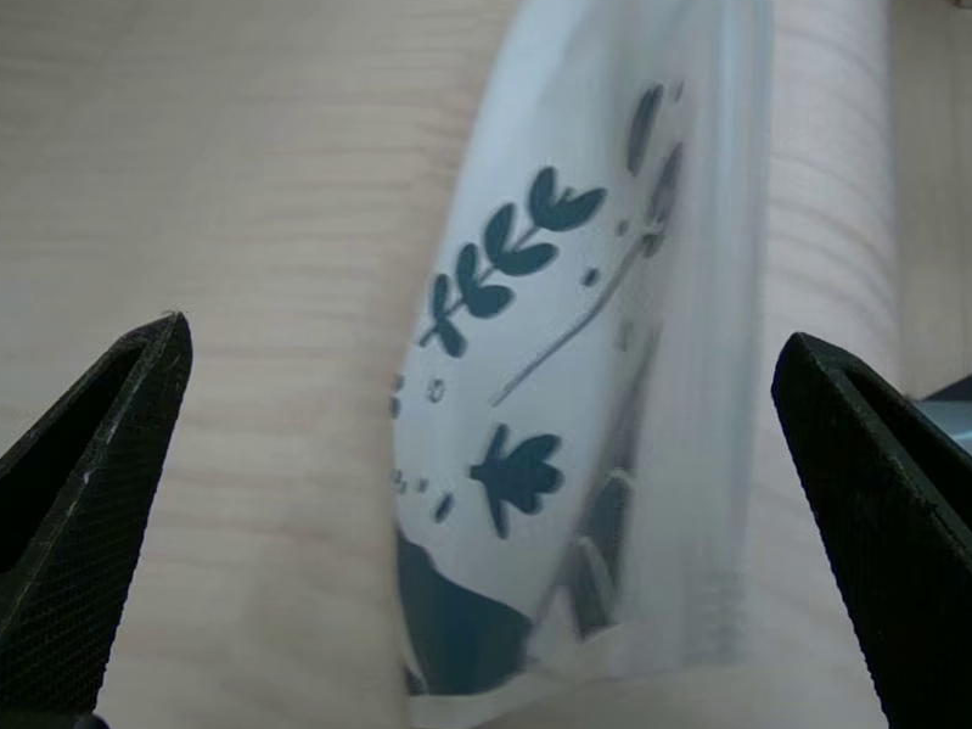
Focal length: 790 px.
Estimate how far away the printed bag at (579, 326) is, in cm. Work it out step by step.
True size ≈ 8.0 cm
Edges: (413, 328), (759, 325)
Size in pixels = sqrt((759 - 413)^2 + (328 - 325)^2) = 346 px
Depth = focal length * true size / size in pixels = 790 * 8.0 / 346 = 18.3 cm
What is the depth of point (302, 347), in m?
0.196
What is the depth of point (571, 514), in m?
0.162
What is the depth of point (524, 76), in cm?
22.6
